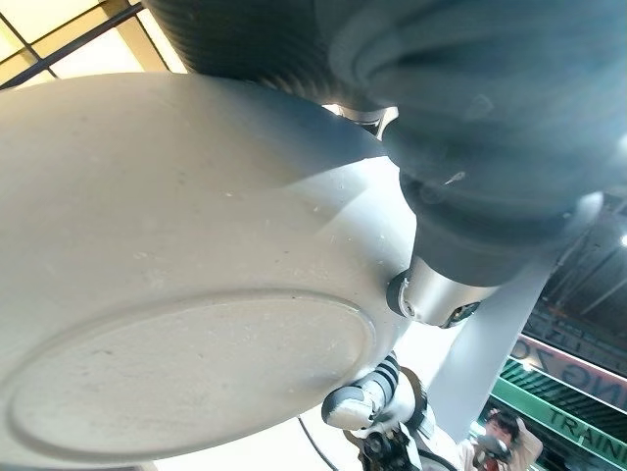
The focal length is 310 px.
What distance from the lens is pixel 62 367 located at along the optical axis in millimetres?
91

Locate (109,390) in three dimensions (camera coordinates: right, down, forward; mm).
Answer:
(-73, 47, 107)

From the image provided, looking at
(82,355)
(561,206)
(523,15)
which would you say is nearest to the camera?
(523,15)

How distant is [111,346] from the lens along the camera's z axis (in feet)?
0.30

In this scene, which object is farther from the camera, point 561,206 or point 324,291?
point 324,291

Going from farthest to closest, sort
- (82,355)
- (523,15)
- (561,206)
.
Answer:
(82,355), (561,206), (523,15)

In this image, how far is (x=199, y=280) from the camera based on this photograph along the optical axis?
76 mm

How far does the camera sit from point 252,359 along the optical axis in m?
0.13

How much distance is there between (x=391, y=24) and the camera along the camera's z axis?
46mm

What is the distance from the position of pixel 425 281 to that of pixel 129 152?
0.08m

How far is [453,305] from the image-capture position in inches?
3.42

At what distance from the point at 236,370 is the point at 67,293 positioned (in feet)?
0.23

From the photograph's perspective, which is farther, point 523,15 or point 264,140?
point 264,140

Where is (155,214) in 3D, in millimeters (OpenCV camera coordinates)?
(-40, -9, 75)

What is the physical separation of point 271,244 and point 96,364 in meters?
0.07

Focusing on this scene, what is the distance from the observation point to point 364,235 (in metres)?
0.09

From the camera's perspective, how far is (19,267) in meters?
0.07

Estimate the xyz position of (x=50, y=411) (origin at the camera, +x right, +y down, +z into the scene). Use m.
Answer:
(-0.092, 0.054, 0.104)

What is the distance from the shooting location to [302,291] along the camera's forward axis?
0.09 m

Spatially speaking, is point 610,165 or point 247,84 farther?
point 247,84

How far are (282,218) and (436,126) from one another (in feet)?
0.14

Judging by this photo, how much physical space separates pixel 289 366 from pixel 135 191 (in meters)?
0.10

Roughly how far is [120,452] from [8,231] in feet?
0.42
